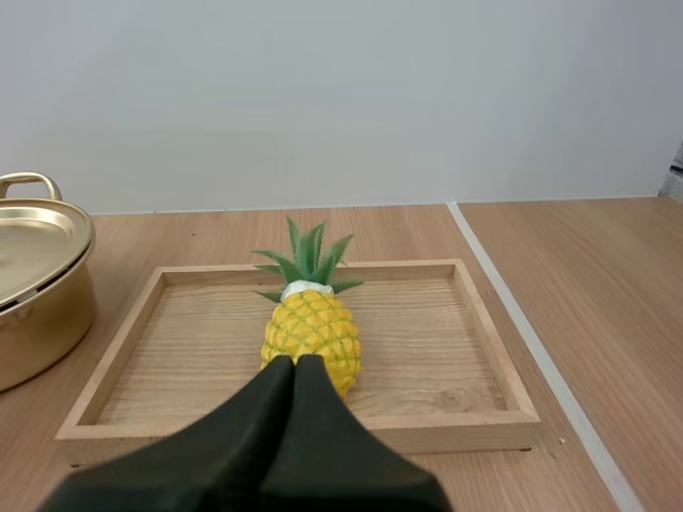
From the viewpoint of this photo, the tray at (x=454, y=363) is 27.7 cm away.
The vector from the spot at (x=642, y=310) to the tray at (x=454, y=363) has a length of 17.7 cm.
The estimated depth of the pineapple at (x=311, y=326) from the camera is 22.8 cm.
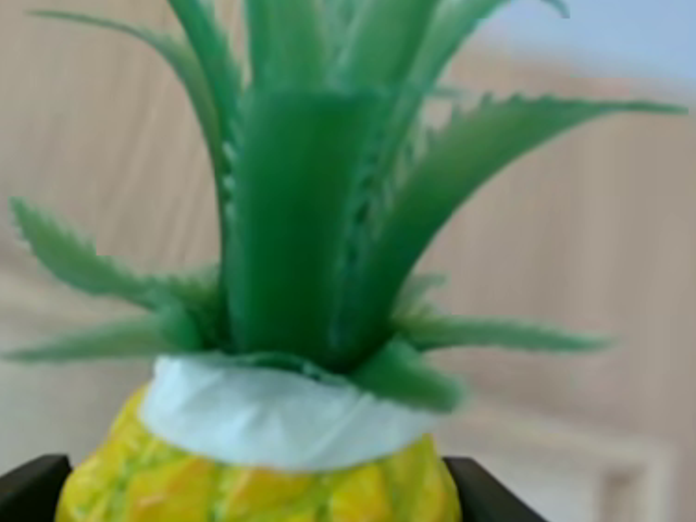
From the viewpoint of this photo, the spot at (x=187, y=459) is 8.8 cm away.
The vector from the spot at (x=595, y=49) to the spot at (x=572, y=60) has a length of 1.0 cm.
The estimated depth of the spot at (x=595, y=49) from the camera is 28.3 cm.
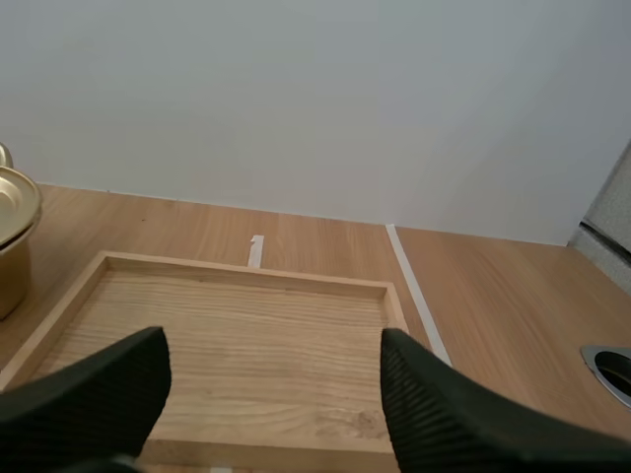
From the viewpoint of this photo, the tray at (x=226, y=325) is 29.8 cm away.
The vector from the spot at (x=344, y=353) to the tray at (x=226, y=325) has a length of 9.4 cm.
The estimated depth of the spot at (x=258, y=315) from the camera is 31.2 cm.
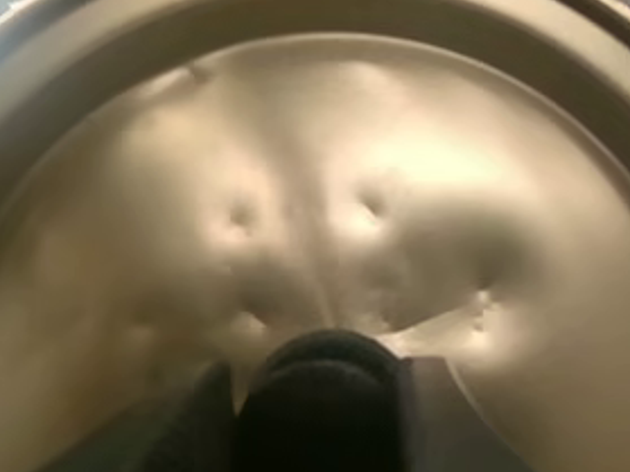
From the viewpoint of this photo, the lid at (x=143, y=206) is 15.3 cm away.
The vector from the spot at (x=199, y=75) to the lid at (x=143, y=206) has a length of 2.4 cm.
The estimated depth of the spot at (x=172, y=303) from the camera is 15.2 cm.
